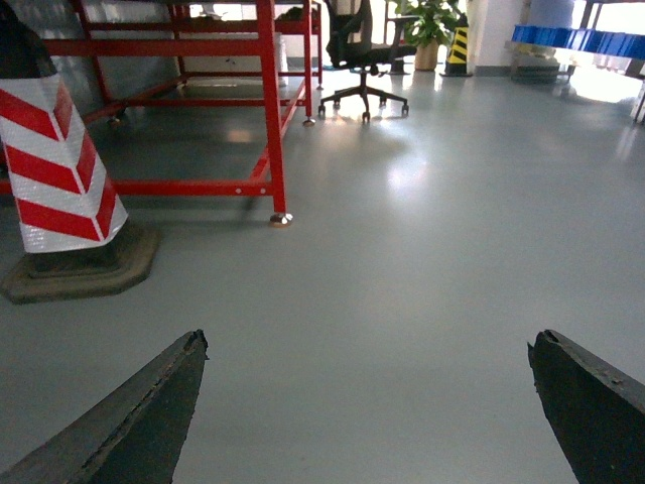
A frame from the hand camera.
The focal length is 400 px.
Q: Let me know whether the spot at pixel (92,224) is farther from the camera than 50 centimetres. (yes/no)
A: yes
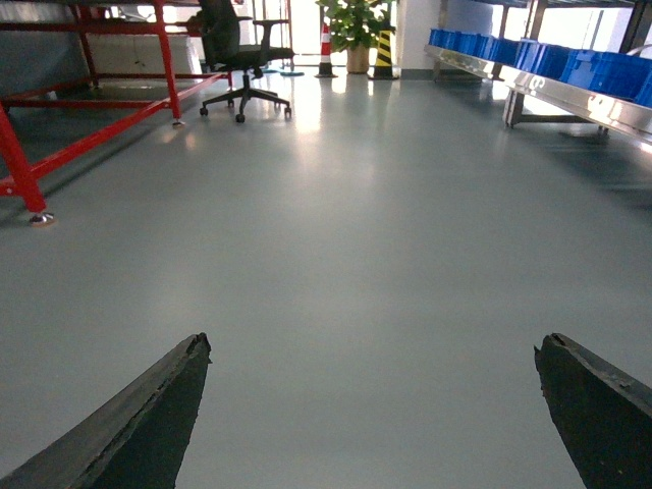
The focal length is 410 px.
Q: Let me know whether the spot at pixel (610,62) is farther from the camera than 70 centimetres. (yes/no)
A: yes
